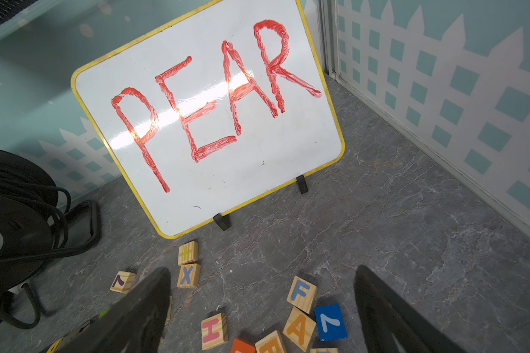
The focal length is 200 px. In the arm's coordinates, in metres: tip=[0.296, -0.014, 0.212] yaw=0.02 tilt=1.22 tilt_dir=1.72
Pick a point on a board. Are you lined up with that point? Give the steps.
Board: at (260, 168)
Spot straight below the gripper: (318, 330)
Gap right in the image ≈ -0.056 m
Gap up in the image ≈ 0.203 m
Image right, in the arm's axes = (cos(yaw), sin(yaw)) = (cos(0.02), sin(0.02)) = (1.000, 0.020)
Image up, in the arm's axes = (-sin(yaw), cos(yaw)) = (-0.020, 1.000)
Move = gap right × image right + gap up × image up = -0.056 × (1.000, 0.020) + 0.203 × (-0.020, 1.000) = (-0.060, 0.202) m
Target = tip + move = (0.296, -0.014) + (-0.060, 0.202) = (0.236, 0.188) m
Length of the move = √((-0.060)² + 0.202²) = 0.211 m
Lined up (within 0.02 m)? 0.211 ≥ 0.02, so no
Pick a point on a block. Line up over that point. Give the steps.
Block: at (299, 328)
Spot straight below the gripper: (318, 330)
Gap right in the image ≈ -0.021 m
Gap up in the image ≈ 0.002 m
Image right, in the arm's axes = (cos(yaw), sin(yaw)) = (cos(0.02), sin(0.02)) = (1.000, 0.020)
Image up, in the arm's axes = (-sin(yaw), cos(yaw)) = (-0.020, 1.000)
Move = gap right × image right + gap up × image up = -0.021 × (1.000, 0.020) + 0.002 × (-0.020, 1.000) = (-0.021, 0.002) m
Target = tip + move = (0.296, -0.014) + (-0.021, 0.002) = (0.275, -0.012) m
Length of the move = √((-0.021)² + 0.002²) = 0.021 m
Lined up before moving (within 0.02 m)? 0.021 ≥ 0.02, so no
